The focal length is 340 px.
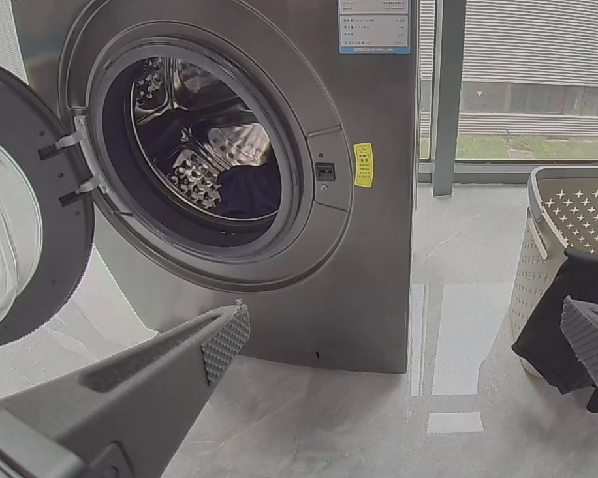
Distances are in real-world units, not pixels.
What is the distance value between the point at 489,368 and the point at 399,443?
230 mm

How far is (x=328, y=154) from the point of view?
36.7cm

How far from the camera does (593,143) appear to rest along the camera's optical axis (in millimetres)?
916

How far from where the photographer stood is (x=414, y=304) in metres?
0.775

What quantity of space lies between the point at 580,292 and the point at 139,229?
2.207 feet

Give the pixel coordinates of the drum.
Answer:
[196,153]

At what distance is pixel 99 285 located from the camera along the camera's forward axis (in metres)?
0.969

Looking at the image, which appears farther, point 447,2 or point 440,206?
point 440,206

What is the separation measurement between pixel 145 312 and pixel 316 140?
0.606 meters

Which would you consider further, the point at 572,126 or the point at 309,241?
the point at 572,126

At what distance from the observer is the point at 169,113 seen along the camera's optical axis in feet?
2.365

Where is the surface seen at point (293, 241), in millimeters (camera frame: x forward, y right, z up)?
(474, -8, -4)

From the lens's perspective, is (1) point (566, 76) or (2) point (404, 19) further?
(1) point (566, 76)

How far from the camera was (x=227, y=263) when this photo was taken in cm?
55.3

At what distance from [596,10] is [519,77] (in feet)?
1.173

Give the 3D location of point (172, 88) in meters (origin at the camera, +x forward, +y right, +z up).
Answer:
(0.718, -0.300, 0.316)

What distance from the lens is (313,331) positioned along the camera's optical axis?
59.9cm

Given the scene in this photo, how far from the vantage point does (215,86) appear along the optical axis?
0.671 meters
